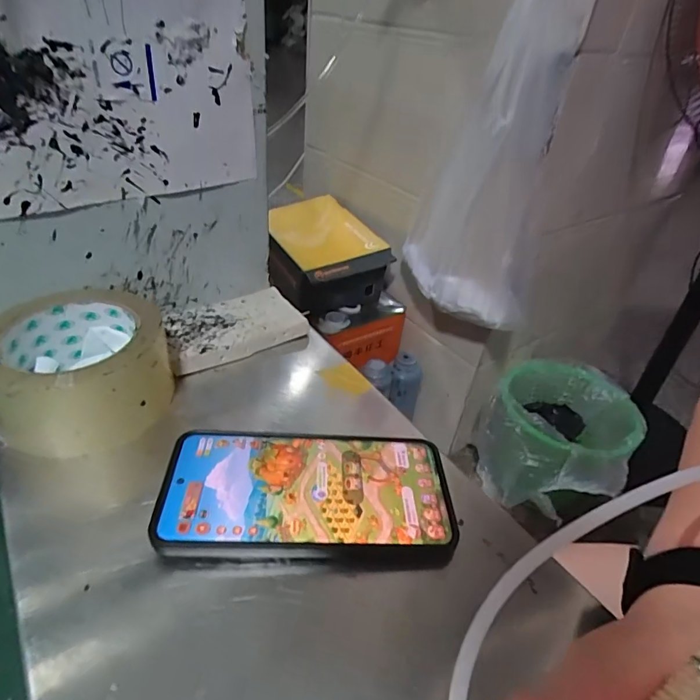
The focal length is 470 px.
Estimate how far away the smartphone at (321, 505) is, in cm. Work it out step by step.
Opposite edges: (155, 501), (455, 511)
Actual size across the line of sight ≈ 17.4 cm
Size in the image = sqrt((455 - 155)^2 + (511 - 501)^2) = 300 px
Distance = focal length * actual size / size in the image = 470 * 17.4 / 300 = 27.3 cm
